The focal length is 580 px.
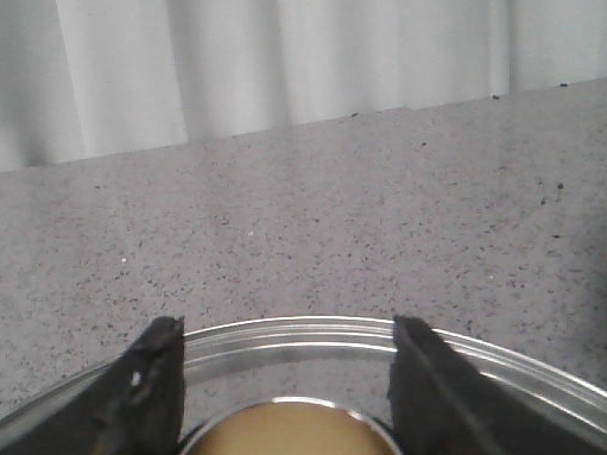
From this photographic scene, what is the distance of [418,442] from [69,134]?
0.481m

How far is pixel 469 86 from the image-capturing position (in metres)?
0.527

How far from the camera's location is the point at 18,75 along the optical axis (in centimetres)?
48.8

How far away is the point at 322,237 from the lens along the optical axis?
1.092 feet

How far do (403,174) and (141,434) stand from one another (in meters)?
0.334

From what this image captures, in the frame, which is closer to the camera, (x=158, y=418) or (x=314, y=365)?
(x=158, y=418)

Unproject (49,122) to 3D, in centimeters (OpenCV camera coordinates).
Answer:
(-22.3, -9.2, 50.9)

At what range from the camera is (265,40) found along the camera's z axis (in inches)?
19.87

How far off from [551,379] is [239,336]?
0.115 meters

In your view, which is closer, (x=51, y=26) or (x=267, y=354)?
(x=267, y=354)

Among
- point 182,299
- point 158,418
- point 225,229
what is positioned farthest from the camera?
point 225,229

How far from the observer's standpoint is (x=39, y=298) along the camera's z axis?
1.007 feet

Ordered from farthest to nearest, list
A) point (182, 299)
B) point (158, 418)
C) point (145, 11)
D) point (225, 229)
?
point (145, 11) → point (225, 229) → point (182, 299) → point (158, 418)

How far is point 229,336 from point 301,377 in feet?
0.108

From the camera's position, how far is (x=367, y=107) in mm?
537

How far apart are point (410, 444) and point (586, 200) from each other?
269mm

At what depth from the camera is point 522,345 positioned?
23.1cm

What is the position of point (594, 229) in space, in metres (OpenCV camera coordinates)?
(0.148, 0.001, 0.305)

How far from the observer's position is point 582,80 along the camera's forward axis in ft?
1.793

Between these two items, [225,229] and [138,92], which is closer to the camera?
[225,229]

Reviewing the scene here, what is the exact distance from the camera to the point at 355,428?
112 mm

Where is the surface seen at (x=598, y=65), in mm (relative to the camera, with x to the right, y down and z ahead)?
(266, -146, 540)

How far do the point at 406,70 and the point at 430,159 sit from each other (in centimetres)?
13.5
